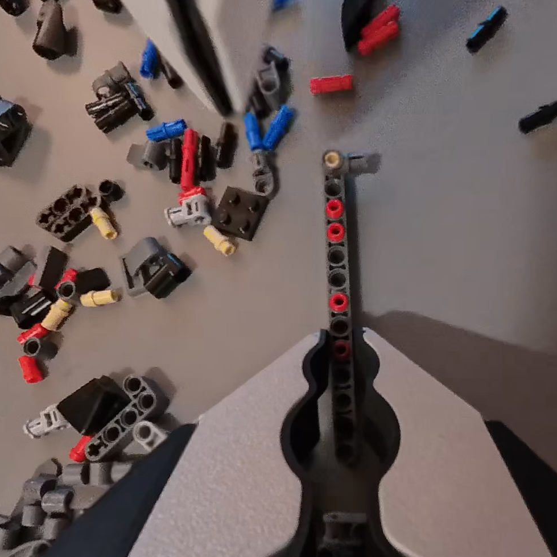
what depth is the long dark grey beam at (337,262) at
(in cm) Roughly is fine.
16 cm
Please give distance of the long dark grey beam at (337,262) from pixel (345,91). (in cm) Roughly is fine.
7 cm
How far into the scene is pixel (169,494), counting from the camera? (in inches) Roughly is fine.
3 in
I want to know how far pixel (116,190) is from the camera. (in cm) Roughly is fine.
20 cm
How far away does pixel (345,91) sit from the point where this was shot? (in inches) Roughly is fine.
7 in
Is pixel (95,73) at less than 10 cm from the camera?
no
